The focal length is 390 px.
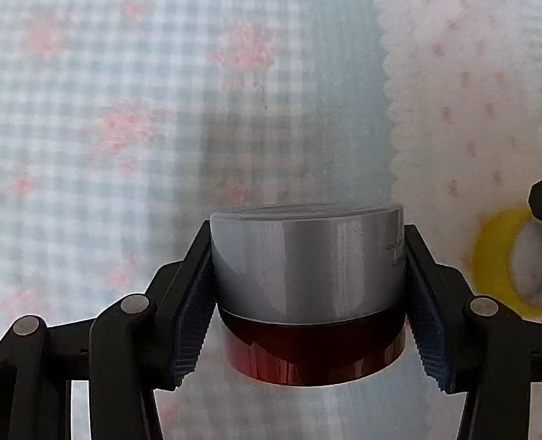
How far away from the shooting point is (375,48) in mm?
276

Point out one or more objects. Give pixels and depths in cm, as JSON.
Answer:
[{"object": "jar", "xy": [308, 284], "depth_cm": 8.1}, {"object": "cloth", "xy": [60, 77], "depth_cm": 23.9}]

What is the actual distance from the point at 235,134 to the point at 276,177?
4.0 centimetres

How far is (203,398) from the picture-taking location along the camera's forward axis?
0.241 m

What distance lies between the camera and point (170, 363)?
72mm

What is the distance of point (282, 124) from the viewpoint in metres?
0.262

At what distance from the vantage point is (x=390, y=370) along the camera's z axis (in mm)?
262

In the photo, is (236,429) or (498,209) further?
(498,209)

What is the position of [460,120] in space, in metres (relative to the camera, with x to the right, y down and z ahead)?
(0.154, -0.077, 0.282)

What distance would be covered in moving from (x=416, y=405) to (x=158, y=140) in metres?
0.271

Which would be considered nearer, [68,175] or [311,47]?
[68,175]

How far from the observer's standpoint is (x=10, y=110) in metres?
0.231

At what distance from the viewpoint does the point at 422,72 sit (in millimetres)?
281

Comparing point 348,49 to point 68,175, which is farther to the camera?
point 348,49

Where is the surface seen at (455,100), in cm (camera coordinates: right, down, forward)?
(15.2, -9.4, 28.3)

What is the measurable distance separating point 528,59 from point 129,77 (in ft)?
1.198

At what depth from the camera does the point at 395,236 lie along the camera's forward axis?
0.301ft

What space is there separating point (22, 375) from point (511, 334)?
9.5 cm
